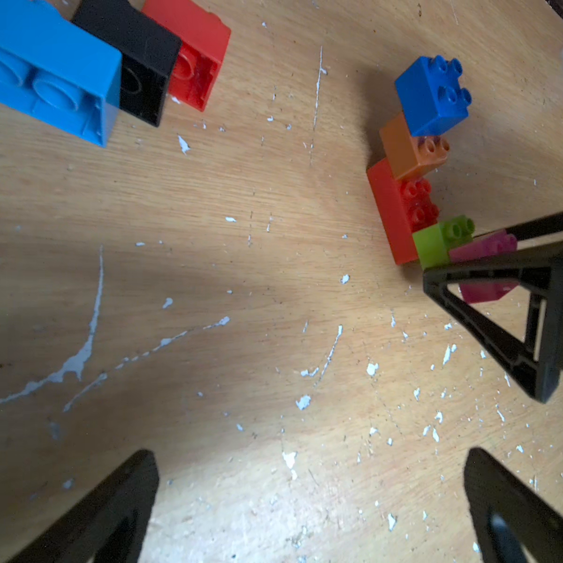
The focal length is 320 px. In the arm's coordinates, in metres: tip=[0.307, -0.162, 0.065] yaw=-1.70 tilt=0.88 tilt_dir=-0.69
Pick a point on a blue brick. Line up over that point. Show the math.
Blue brick: at (3, 48)
Spot straight below the gripper: (233, 432)
Gap right in the picture ≈ -0.091 m
Gap up in the picture ≈ 0.113 m
Picture right, in the arm's axes = (cos(yaw), sin(yaw)) = (cos(-1.70), sin(-1.70)) = (-0.129, -0.992)
Picture up, in the arm's axes = (-sin(yaw), cos(yaw)) = (0.992, -0.129)
Move = gap right · picture right + gap up · picture up = -0.091 · (-0.129, -0.992) + 0.113 · (0.992, -0.129) = (0.124, 0.076) m
Goal = tip + move = (0.307, -0.162) + (0.124, 0.076) = (0.431, -0.086) m
Length of the move = √(0.124² + 0.076²) = 0.145 m
Lined up already (within 0.02 m)? 0.145 ≥ 0.02, so no
